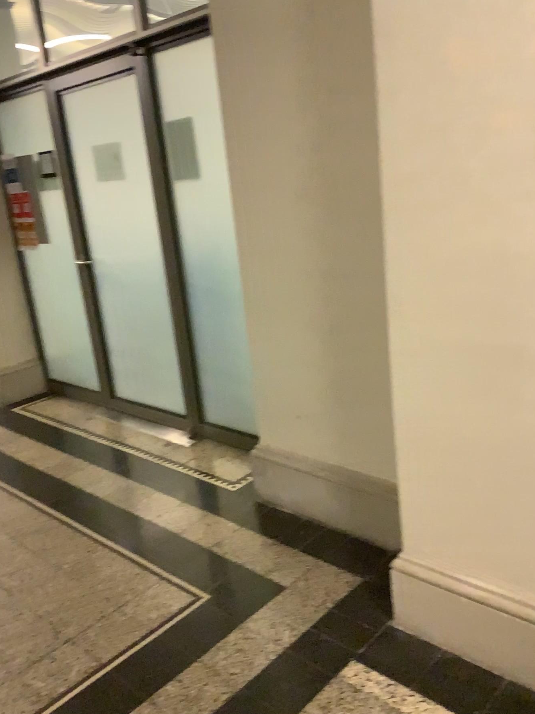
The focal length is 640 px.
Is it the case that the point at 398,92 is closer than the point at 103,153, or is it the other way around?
the point at 398,92

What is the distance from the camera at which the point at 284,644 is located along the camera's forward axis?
2092 mm

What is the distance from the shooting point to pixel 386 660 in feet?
6.51

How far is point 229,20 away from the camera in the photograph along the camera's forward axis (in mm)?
2387

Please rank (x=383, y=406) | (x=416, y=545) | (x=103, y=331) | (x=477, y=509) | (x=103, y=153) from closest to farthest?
1. (x=477, y=509)
2. (x=416, y=545)
3. (x=383, y=406)
4. (x=103, y=153)
5. (x=103, y=331)

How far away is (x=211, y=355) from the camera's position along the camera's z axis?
3.63 metres

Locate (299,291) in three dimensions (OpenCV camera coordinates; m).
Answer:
(0.13, -0.26, 2.59)

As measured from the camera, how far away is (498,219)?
5.15ft

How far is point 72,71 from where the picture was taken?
12.1ft

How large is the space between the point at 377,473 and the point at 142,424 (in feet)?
6.42

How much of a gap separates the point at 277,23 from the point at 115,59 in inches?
59.6

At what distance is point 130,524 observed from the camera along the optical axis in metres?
2.93

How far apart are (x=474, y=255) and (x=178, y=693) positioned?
1531mm

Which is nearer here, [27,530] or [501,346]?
[501,346]

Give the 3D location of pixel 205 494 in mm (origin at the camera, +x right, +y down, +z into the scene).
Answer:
(-301, 665, 3142)

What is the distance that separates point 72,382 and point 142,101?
7.53 ft

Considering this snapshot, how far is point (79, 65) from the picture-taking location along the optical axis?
3645 millimetres

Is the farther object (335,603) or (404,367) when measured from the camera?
(335,603)

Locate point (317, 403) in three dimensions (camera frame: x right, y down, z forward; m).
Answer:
(0.21, 0.20, 2.73)

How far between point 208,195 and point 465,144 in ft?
6.33

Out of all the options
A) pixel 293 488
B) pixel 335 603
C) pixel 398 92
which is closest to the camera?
pixel 398 92

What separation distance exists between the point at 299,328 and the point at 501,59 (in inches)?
53.8

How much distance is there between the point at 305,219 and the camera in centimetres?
248
